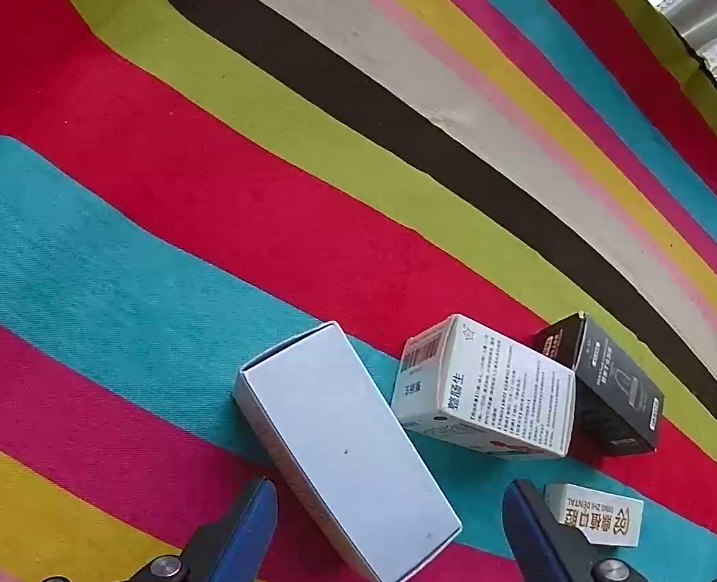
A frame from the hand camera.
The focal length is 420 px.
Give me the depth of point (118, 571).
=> The depth is 110 millimeters.
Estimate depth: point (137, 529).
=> Looks like 120 millimeters.
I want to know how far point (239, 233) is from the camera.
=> About 176 millimeters.
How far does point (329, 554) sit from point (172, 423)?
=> Roughly 78 millimeters in a straight line.
